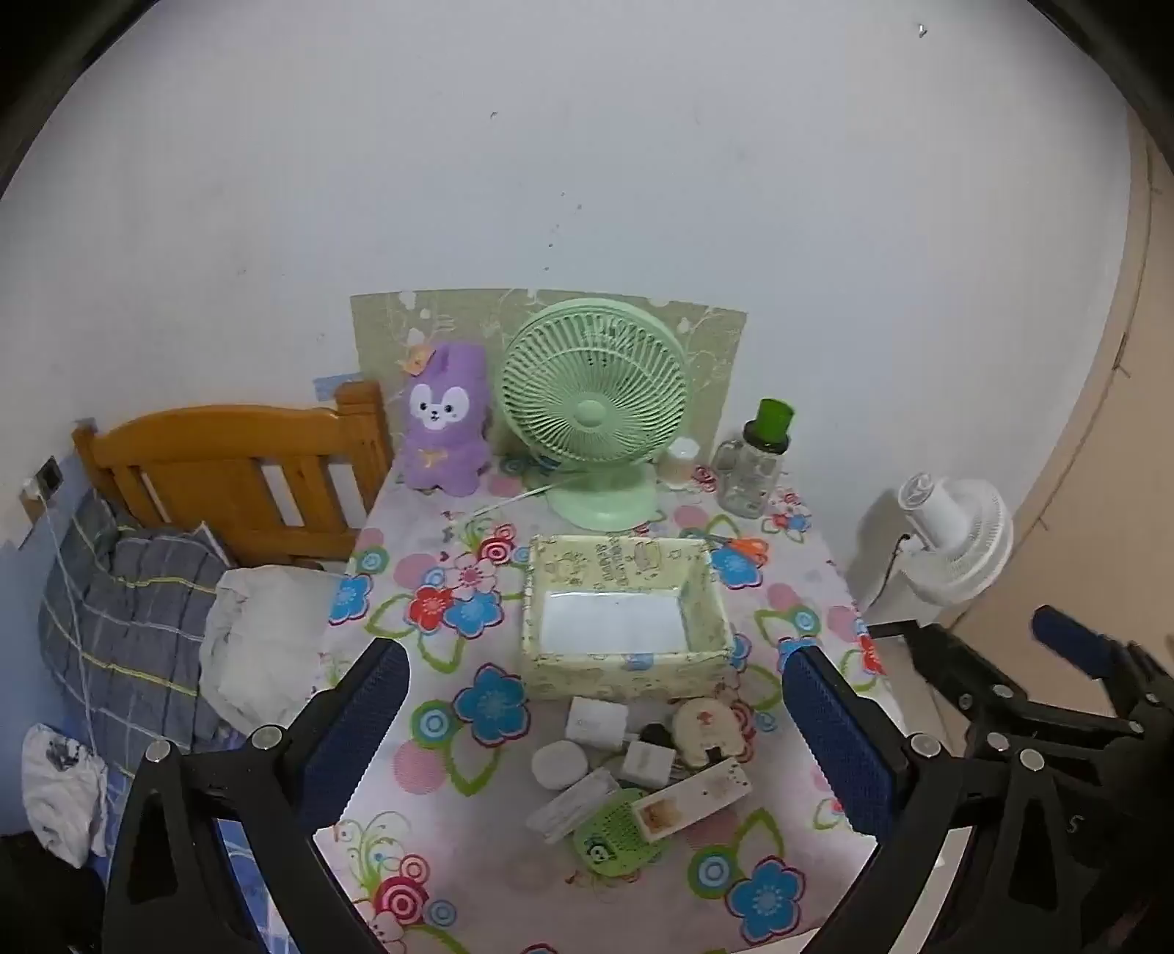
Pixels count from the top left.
Pretend the robot grabs the white fan at (960, 521) and brings it to the green desk fan at (593, 389). Does the gripper carry it left or right in the frame?
1. left
2. right

1. left

So the gripper opens to 8.9 cm. Is the green desk fan at (593, 389) narrow enough for it?
1. Yes
2. No

2. No

If the robot picked up the white fan at (960, 521), which horizontal direction would it need to carry it to reach the purple plush rabbit?
1. left
2. right

1. left

